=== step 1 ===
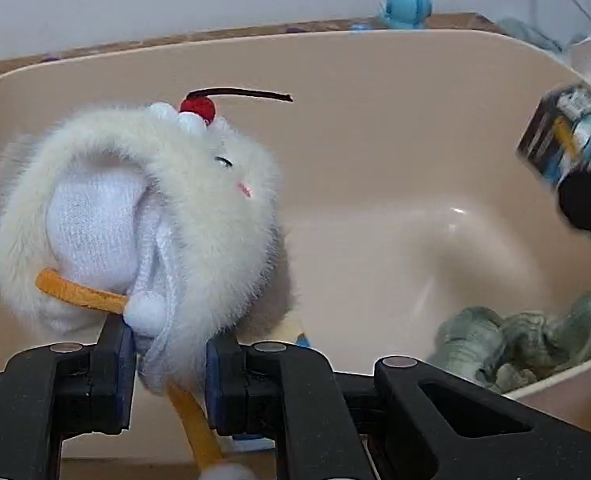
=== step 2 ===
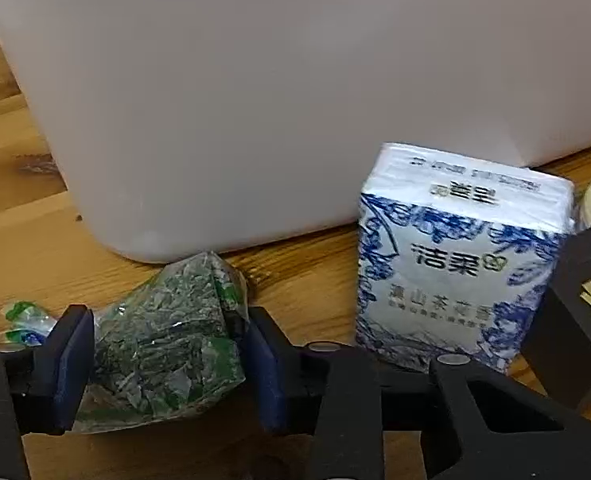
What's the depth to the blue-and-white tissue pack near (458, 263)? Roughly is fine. 13 cm
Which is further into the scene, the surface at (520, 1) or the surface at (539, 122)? the surface at (539, 122)
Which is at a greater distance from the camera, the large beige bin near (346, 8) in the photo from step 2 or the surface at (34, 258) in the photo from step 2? the surface at (34, 258) in the photo from step 2
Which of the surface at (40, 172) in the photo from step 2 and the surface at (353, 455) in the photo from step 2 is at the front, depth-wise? the surface at (353, 455) in the photo from step 2
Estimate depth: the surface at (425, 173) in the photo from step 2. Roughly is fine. 13 cm
